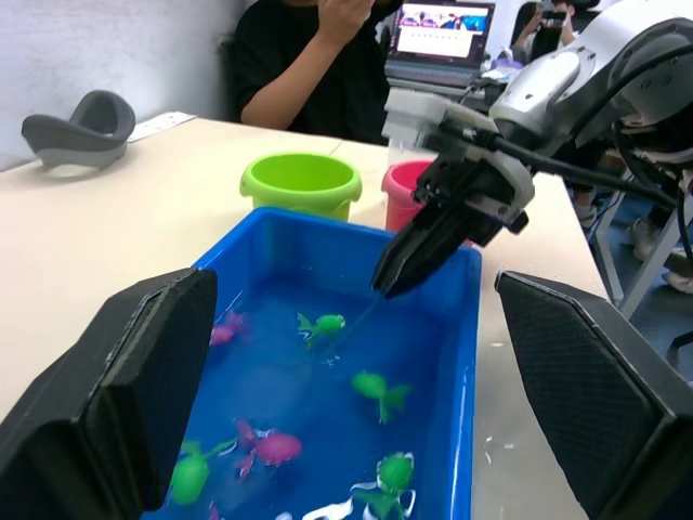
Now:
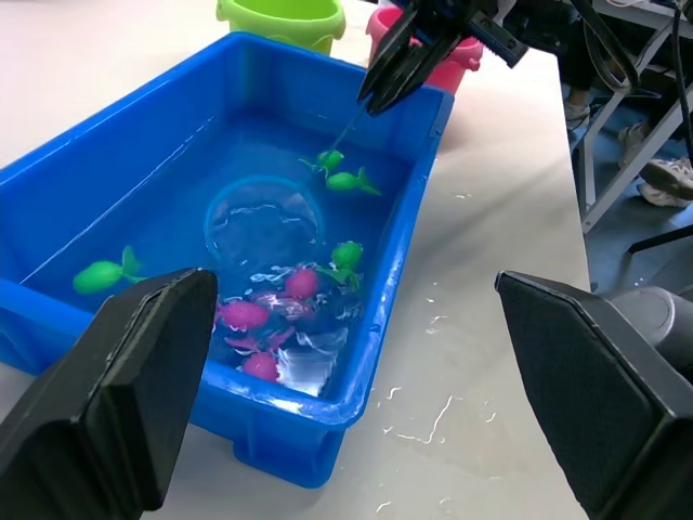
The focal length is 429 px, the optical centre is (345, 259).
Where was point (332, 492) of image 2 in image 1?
out of view
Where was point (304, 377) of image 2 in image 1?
out of view
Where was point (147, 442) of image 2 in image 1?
on the gripper
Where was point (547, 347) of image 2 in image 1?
on the gripper
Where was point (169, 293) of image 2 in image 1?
on the gripper
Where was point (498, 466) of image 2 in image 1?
out of view
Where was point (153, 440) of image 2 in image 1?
on the gripper
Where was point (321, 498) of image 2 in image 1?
out of view
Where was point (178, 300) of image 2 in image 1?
on the gripper
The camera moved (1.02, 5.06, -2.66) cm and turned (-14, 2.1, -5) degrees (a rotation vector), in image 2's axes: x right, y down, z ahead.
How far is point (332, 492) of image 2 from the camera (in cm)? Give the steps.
Match in image 1: out of view, so can't triangulate
Depth ~ 20.2 cm
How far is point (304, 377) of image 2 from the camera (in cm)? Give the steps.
Match in image 1: out of view, so can't triangulate
Depth ~ 22.4 cm
